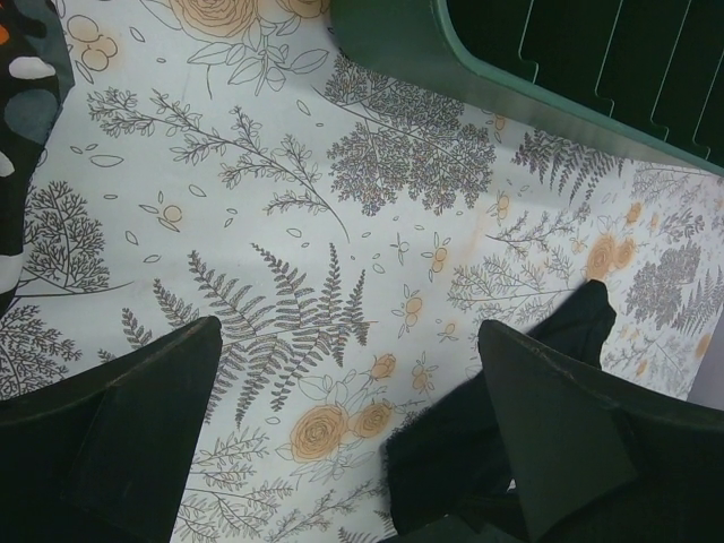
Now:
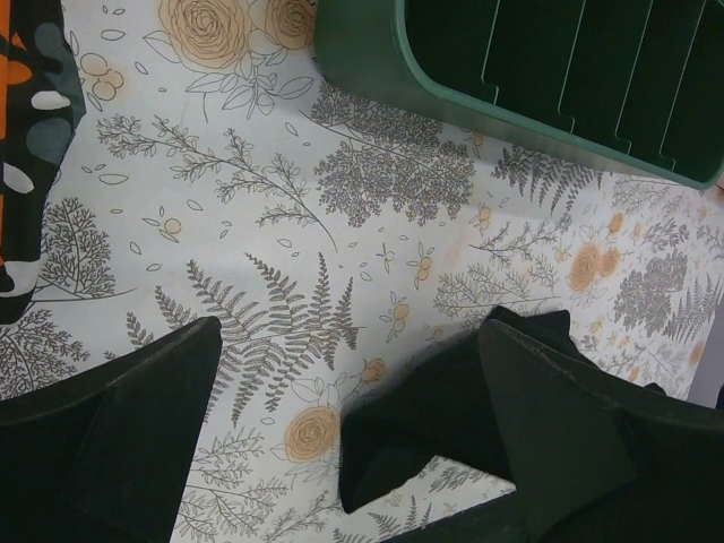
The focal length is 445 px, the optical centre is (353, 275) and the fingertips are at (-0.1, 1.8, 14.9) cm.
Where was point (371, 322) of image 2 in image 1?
[382, 317]
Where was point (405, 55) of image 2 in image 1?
[443, 24]
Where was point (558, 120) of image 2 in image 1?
[596, 102]
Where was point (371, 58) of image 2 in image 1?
[400, 27]
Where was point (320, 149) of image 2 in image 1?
[334, 131]
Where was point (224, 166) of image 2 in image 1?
[229, 148]
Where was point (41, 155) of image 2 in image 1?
[22, 132]
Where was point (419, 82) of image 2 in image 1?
[456, 55]
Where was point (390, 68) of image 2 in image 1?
[419, 40]
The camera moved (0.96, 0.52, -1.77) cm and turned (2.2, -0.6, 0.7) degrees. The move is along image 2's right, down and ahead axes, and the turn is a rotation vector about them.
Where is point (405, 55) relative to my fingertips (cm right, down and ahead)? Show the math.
Same point in image 1: (443, 24)
Lens distortion: small
Corrected for the turn = (443, 24) rotated by (-2.2, 0.6, -0.7) degrees = (443, 44)
Shift in x = 443 - 405 = 38 px
Pixels from centre = 443 - 353 = 90 px
Depth = (focal length * move right - pixels from centre * move ahead) / shift = (445 * 0.96 - 90 * (-1.77)) / 38 = (427.2 - (-159.3)) / 38 = 586.5 / 38 = 15.4 cm
Right of the camera = (x - centre x) * depth / focal length = (405 - 353) * 15.4 / 445 = 1.8 cm
Down from the camera = (y - centre y) * depth / focal length = (55 - 275) * 15.4 / 445 = -7.6 cm
Offset = (right, down, depth) - fingertips = (1.8, -7.6, 15.4) - (-0.1, 1.8, 14.9) = (1.9, -9.4, 0.5) cm
Would the fingertips close on that exact spot? no
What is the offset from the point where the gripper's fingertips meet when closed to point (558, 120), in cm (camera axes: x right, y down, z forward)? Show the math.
Same point in image 1: (596, 102)
Lens distortion: small
Corrected for the turn = (596, 102) rotated by (-2.2, 0.6, -0.7) degrees = (597, 118)
Shift in x = 597 - 558 = 39 px
Pixels from centre = 597 - 353 = 244 px
Depth = (focal length * move right - pixels from centre * move ahead) / shift = (445 * 0.96 - 244 * (-1.77)) / 39 = (427.2 - (-431.88)) / 39 = 859.08 / 39 = 22.0 cm
Right of the camera ≈ 10.3 cm
Down from the camera ≈ -7.8 cm
Offset = (right, down, depth) - fingertips = (10.3, -7.8, 22.0) - (-0.1, 1.8, 14.9) = (10.4, -9.6, 7.1) cm
Would the fingertips close on that exact spot? no
